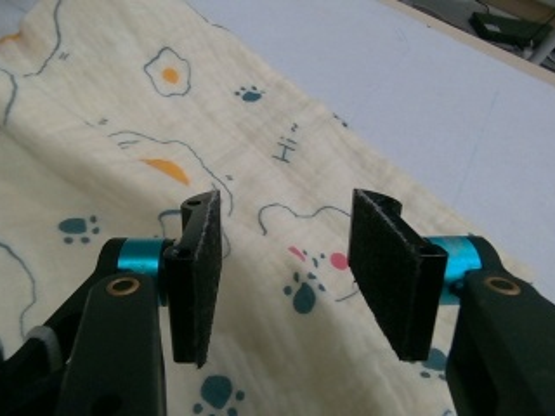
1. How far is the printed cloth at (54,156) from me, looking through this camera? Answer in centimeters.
14.8 centimeters
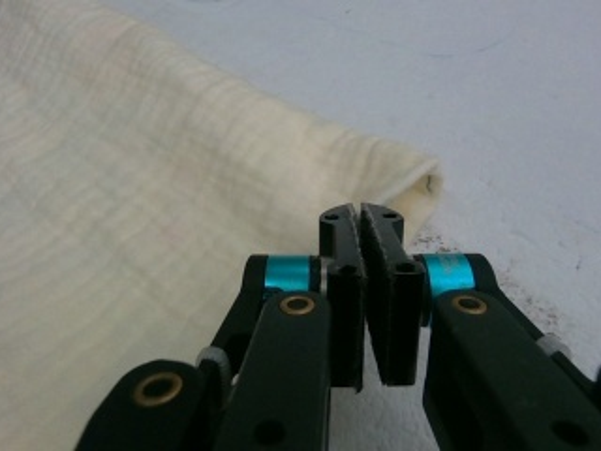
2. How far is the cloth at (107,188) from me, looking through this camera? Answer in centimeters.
14.9 centimeters
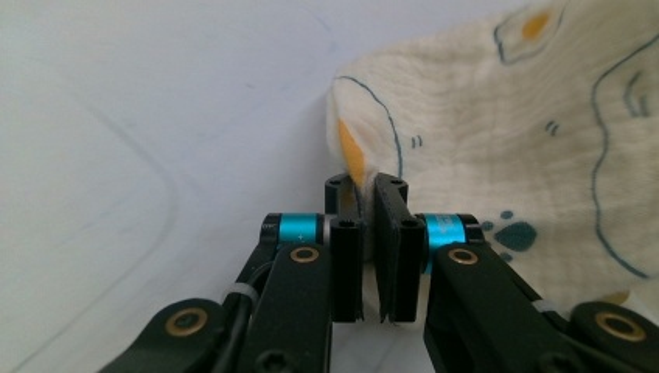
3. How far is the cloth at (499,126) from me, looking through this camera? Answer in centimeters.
16.2 centimeters
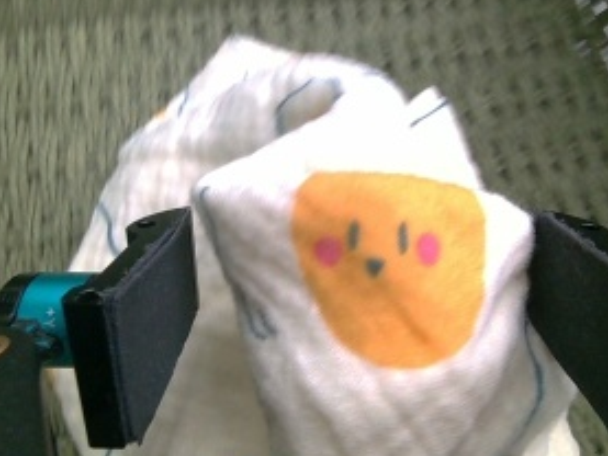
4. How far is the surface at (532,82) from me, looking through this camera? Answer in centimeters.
18.2 centimeters
